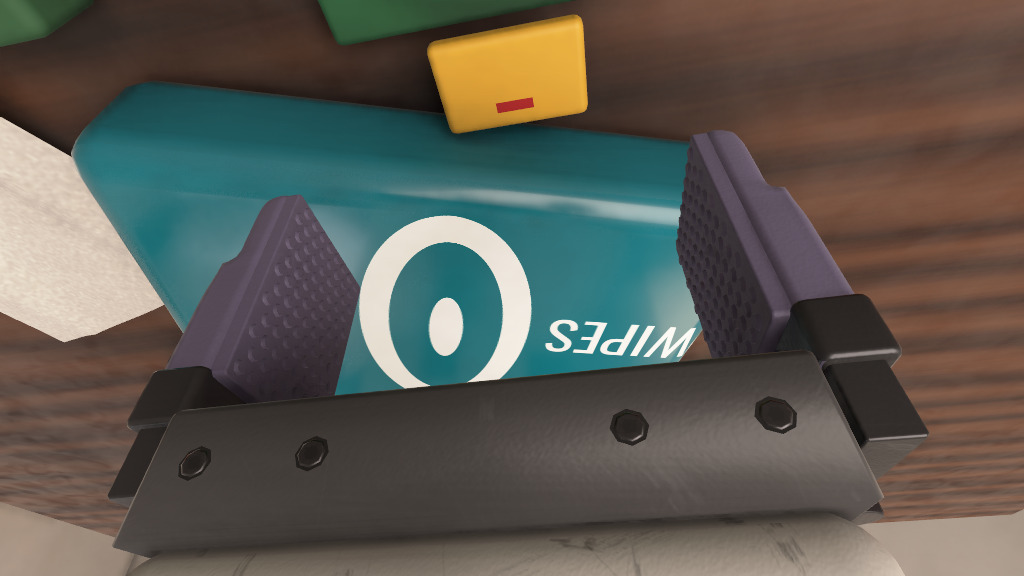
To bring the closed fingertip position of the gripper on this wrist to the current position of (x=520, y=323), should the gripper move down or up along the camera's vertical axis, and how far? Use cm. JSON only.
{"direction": "down", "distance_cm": 3.5}

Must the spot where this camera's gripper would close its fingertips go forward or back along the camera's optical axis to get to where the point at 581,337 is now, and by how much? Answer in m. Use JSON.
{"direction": "forward", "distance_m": 0.123}

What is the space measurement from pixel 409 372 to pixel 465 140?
0.14m

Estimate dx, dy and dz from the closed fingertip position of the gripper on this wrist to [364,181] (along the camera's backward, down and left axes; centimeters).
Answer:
(-5.0, -2.2, 5.2)

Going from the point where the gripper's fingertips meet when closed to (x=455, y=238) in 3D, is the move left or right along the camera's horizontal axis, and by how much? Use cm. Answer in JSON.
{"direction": "left", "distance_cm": 2.0}

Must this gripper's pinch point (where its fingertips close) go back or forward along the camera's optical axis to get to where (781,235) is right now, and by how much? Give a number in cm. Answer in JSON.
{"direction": "back", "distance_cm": 4.5}

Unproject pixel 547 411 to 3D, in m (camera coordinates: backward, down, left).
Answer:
(-0.065, 0.017, -0.005)

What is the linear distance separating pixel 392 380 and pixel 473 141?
0.15 m

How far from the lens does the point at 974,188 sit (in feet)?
0.85

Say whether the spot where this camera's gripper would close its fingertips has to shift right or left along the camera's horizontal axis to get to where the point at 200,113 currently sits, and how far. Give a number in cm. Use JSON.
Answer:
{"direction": "left", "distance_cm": 11.6}

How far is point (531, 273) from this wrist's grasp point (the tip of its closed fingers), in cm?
8.5

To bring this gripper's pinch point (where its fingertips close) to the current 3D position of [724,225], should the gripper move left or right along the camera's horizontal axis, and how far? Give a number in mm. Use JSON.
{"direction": "right", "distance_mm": 44}

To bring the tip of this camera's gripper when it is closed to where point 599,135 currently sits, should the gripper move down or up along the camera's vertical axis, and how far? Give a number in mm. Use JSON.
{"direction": "up", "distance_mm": 50}

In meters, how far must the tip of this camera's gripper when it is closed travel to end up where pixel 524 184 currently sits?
0.06

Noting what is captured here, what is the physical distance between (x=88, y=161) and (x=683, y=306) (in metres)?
0.25

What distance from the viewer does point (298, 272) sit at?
0.12 m

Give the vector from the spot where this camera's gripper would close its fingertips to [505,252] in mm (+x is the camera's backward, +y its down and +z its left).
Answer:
(-74, 3, 0)

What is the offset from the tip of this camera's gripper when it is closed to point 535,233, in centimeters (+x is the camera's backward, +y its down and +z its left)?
(-6.5, -0.4, -1.3)

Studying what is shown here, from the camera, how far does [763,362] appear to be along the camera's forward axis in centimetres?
6.4

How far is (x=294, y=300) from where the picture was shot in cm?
11.3
